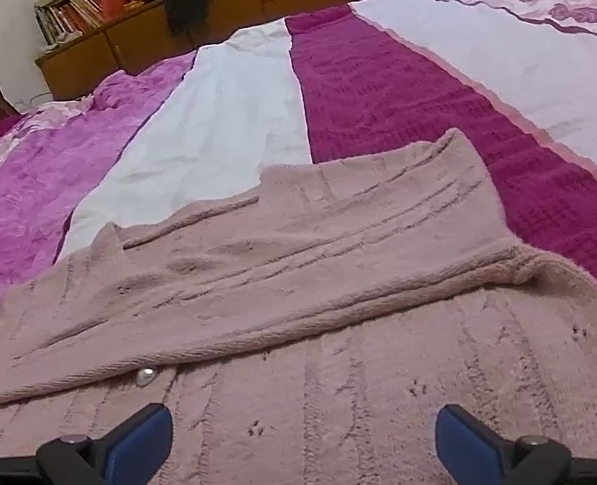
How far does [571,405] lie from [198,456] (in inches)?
5.99

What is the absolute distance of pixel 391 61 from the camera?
67.7 centimetres

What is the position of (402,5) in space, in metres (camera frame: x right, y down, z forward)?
(0.256, -0.605, 1.142)

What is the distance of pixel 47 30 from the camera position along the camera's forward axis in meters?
2.37

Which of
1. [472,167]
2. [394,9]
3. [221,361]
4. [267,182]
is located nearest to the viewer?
[221,361]

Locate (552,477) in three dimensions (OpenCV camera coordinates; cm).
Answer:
(4.3, 3.9, 6.9)

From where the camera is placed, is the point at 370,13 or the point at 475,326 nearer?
the point at 475,326

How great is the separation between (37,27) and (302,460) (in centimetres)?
292.1

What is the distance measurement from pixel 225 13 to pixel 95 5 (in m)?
0.79

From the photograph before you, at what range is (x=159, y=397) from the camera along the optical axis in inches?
9.53

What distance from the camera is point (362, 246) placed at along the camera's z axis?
12.28 inches

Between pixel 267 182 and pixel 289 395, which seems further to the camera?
pixel 267 182

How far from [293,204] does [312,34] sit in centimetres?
87.8

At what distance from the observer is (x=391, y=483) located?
0.15 metres

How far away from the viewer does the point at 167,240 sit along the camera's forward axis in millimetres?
420

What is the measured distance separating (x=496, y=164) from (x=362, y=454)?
0.841 feet

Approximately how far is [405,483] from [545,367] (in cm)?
6.9

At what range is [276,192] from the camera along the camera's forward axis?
419mm

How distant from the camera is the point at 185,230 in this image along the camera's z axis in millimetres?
423

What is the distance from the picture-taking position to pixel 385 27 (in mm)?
930

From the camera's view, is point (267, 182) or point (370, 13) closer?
point (267, 182)

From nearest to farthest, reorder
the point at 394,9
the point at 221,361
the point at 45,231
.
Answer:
the point at 221,361
the point at 45,231
the point at 394,9

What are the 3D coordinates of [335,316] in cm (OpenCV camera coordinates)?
(1.8, 3.7, 24.6)
